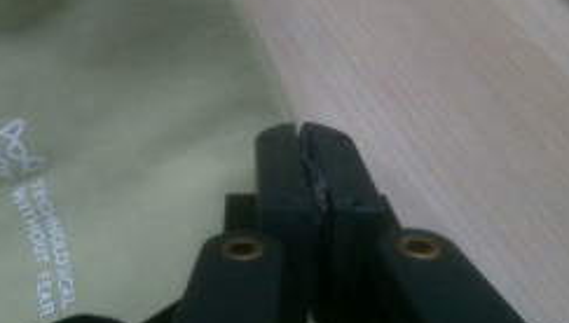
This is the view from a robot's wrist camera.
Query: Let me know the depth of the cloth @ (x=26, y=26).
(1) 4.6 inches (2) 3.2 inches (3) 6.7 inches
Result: 1
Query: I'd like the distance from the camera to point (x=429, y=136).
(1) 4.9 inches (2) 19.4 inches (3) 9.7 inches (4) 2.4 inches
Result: 1
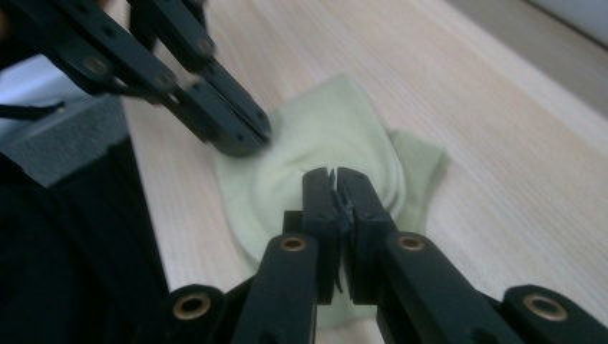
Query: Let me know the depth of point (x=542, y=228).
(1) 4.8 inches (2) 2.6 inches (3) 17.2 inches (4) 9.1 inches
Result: 1
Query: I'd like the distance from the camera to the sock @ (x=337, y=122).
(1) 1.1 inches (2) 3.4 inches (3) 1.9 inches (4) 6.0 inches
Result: 4
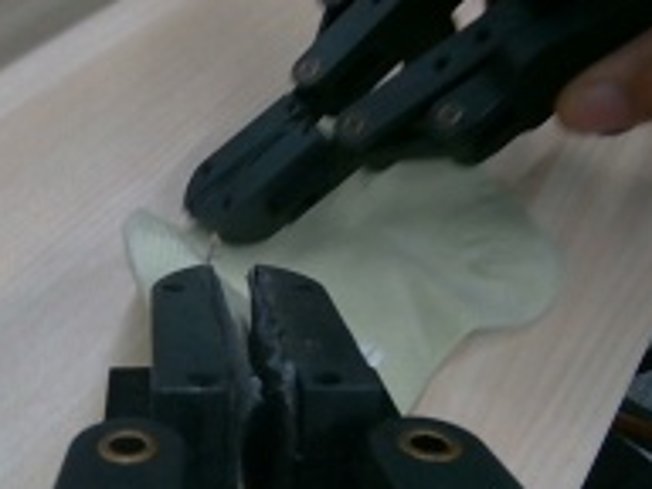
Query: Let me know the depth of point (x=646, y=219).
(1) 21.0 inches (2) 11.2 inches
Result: 2
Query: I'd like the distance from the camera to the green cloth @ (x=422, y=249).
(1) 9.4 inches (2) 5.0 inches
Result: 1
